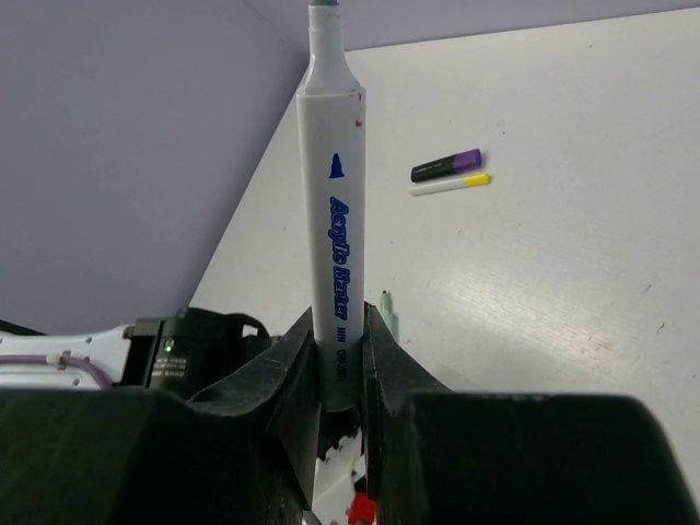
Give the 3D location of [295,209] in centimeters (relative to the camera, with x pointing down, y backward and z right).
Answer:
(-9.6, -80.7, -11.6)

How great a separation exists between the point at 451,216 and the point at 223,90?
63.9 cm

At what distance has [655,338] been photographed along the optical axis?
0.363m

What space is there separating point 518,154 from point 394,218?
0.189m

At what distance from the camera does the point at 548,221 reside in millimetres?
464

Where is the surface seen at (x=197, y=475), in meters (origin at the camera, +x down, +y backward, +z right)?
(0.021, -0.042, -0.016)

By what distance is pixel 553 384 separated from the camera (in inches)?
15.90

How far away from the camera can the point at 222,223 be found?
1010 mm

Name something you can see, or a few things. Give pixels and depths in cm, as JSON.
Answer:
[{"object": "pale yellow-white pen", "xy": [448, 185], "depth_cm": 56.6}, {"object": "grey-white pen", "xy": [334, 219], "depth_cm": 9.0}]

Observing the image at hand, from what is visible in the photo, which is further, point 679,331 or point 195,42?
point 195,42

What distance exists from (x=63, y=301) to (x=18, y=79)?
0.412 metres

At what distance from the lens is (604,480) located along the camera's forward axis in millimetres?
30

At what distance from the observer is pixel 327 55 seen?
75 millimetres

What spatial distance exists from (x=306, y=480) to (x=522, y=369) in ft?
1.251

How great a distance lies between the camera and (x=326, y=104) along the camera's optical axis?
0.254 ft

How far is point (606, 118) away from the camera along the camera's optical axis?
460 millimetres

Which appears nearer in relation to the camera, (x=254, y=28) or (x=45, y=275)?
(x=45, y=275)

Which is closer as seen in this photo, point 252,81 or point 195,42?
point 195,42
